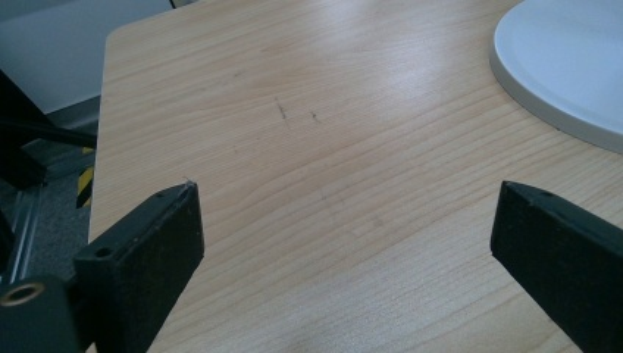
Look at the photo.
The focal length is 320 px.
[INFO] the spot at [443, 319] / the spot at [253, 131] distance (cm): 18
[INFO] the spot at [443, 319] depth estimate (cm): 14
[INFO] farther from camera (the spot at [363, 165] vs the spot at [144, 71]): spot at [144, 71]
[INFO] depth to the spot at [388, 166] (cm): 20
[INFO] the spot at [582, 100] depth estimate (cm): 20
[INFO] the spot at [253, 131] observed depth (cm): 24
